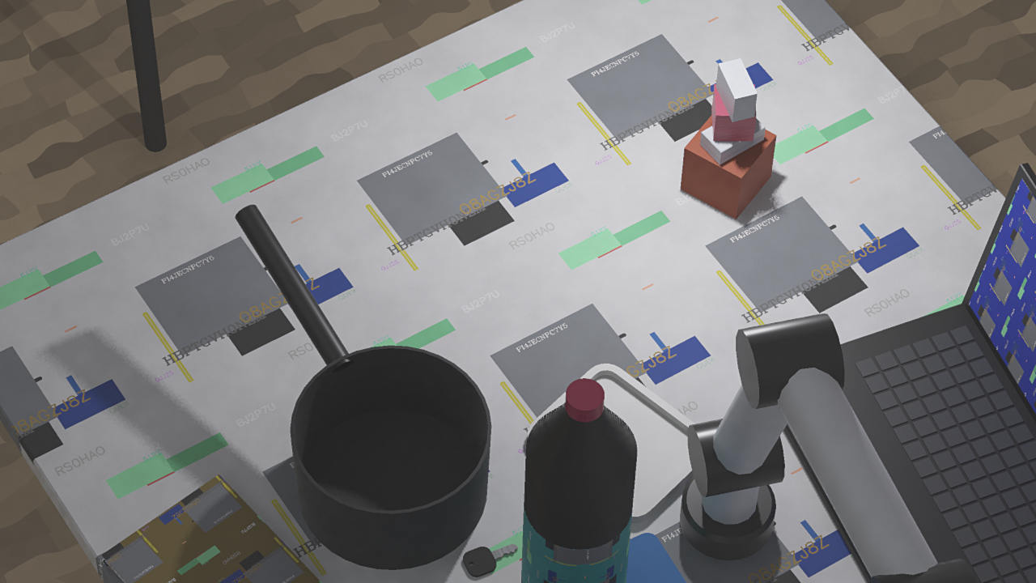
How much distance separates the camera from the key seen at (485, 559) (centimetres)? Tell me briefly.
From the viewpoint of this photo, the key seen at (485, 559) is 261 cm away.
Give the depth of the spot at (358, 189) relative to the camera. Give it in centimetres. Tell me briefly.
In this image, the depth of the spot at (358, 189) is roughly 284 cm.
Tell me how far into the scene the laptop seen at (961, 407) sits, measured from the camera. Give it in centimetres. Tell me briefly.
In this image, the depth of the laptop seen at (961, 407) is roughly 269 cm.
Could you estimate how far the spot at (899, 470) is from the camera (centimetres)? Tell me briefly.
Along the camera's viewing axis, the spot at (899, 470) is 266 cm out.
